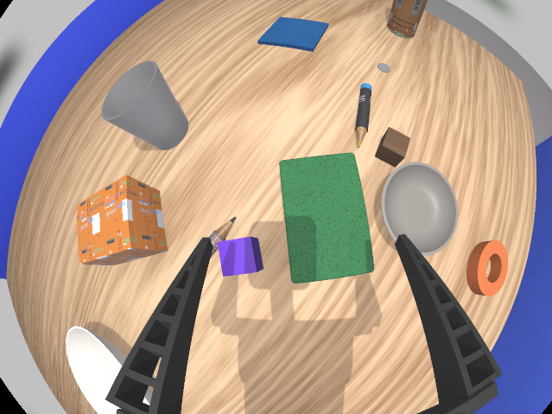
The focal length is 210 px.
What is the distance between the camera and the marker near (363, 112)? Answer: Approximately 0.189 metres.
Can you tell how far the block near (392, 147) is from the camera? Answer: The block near (392, 147) sits about 0.166 metres away.
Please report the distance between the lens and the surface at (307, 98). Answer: It's about 0.216 metres away.
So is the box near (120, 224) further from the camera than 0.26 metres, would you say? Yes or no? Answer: no
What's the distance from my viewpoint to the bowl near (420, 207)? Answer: About 0.171 metres.
